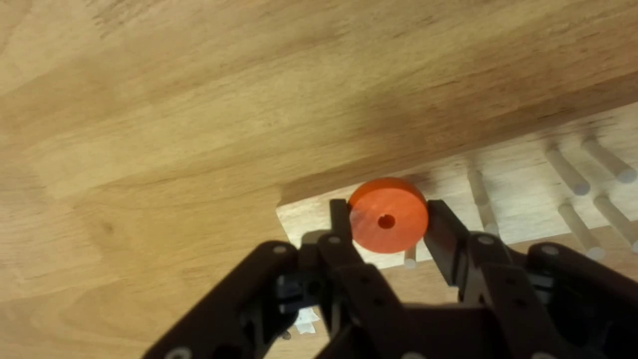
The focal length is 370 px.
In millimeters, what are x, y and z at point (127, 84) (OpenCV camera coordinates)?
(-115, -58, 218)

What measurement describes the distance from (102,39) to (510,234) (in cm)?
24.6

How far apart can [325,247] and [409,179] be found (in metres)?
0.080

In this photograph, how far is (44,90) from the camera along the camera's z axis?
236 millimetres

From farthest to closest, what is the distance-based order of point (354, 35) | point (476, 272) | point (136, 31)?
point (136, 31), point (354, 35), point (476, 272)

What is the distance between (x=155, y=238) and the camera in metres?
0.264

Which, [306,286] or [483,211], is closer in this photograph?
[306,286]

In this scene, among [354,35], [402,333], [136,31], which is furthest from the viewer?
[136,31]

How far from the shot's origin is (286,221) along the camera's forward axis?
0.701 ft

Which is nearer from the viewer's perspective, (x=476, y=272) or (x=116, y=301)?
(x=476, y=272)

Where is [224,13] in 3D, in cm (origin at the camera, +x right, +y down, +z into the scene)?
(-4.9, -8.6, 18.6)

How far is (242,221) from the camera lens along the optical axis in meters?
0.237

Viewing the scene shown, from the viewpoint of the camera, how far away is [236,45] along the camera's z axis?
7.53 inches

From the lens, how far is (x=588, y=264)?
11.2 cm

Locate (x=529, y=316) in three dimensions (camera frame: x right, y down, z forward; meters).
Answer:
(0.047, 0.030, 0.082)

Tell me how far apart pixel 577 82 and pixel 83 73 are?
264 mm

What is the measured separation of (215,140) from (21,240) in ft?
0.715

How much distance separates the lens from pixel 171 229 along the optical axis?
0.256 metres

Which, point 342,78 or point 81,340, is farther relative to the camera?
point 81,340

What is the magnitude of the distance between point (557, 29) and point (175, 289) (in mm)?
286

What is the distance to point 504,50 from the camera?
16.1cm

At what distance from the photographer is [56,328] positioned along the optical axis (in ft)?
1.136

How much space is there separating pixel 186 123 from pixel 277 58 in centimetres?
7.1
